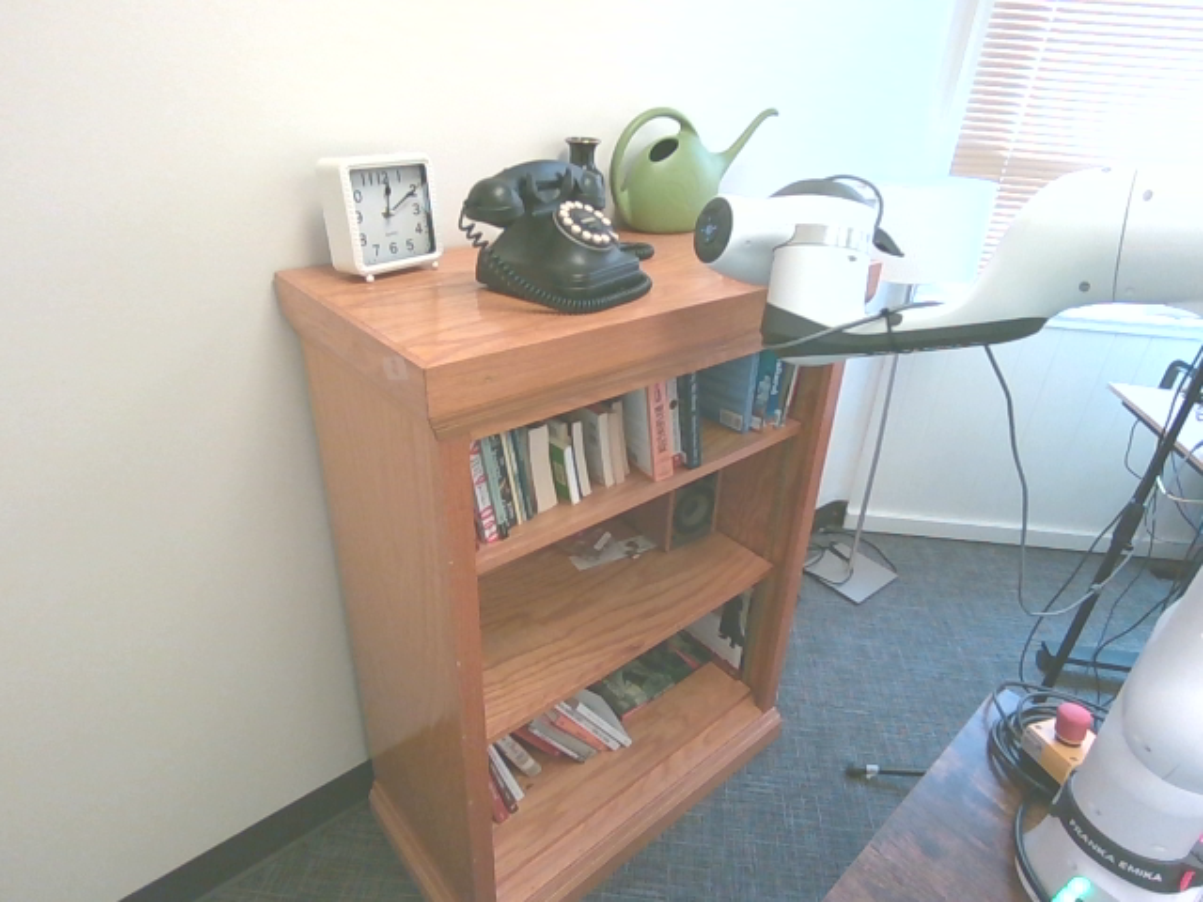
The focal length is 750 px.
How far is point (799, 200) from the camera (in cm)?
74.7
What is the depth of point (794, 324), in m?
0.745
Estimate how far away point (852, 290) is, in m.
0.740
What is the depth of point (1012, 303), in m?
0.643
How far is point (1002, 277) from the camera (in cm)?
64.2
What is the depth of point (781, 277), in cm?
76.1
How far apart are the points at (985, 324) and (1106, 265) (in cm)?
9.6
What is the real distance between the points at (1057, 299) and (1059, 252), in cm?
4.1
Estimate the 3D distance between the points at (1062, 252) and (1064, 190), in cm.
5.2
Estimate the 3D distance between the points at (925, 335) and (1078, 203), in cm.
15.3
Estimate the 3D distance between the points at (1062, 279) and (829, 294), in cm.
19.6
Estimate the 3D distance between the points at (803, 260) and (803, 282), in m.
0.022
